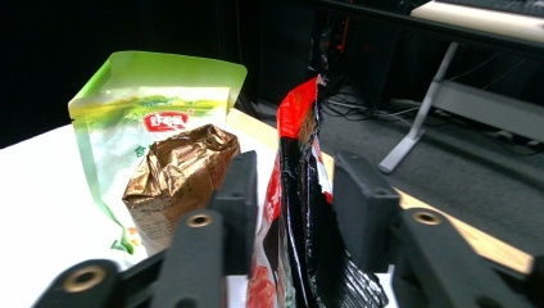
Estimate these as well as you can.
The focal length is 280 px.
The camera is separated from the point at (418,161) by 149.1cm.
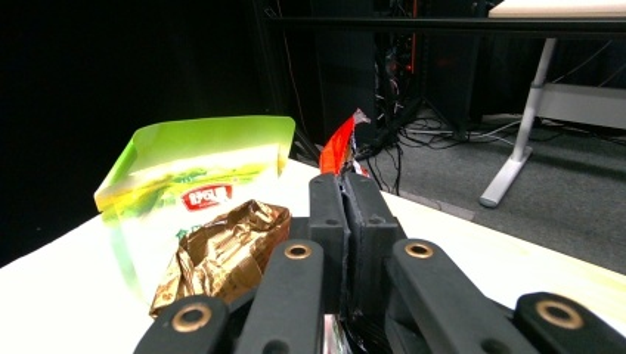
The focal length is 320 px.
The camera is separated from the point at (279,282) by 6.1cm.
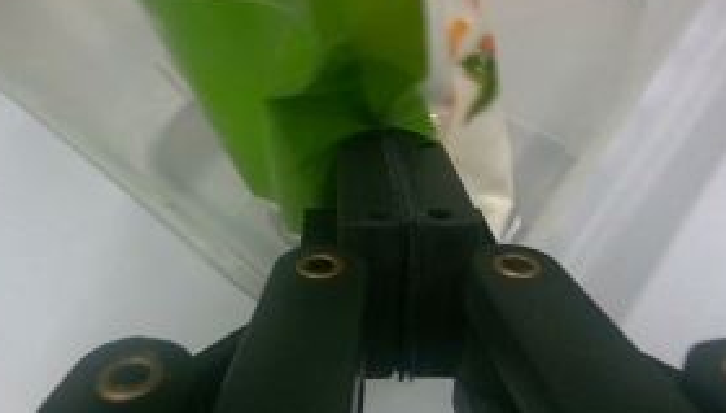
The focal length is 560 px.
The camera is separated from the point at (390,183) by 9.7cm.
